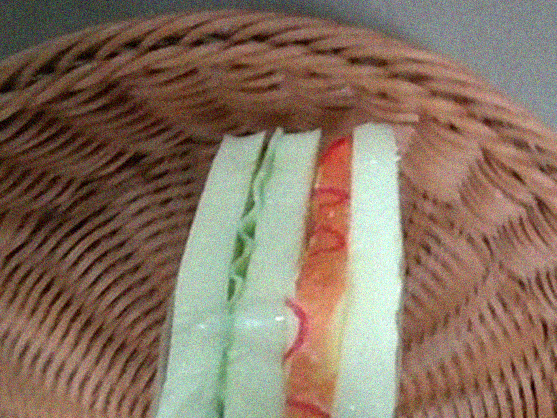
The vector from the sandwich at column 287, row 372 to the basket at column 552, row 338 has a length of 0.131 m.
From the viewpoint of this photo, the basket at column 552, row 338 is 0.230 m away.
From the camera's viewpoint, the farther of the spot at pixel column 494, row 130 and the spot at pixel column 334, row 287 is the spot at pixel column 494, row 130.
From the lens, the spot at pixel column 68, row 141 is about 0.226 m away.
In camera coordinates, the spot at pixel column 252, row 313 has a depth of 0.140 m.
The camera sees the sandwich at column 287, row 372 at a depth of 0.134 m.
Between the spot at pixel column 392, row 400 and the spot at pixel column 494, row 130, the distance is 0.091 m.
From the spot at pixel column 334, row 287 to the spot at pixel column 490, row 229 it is 0.101 m.
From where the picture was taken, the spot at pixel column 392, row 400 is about 0.134 m away.
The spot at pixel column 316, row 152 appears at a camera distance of 0.168 m.
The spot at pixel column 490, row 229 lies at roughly 0.226 m from the camera.
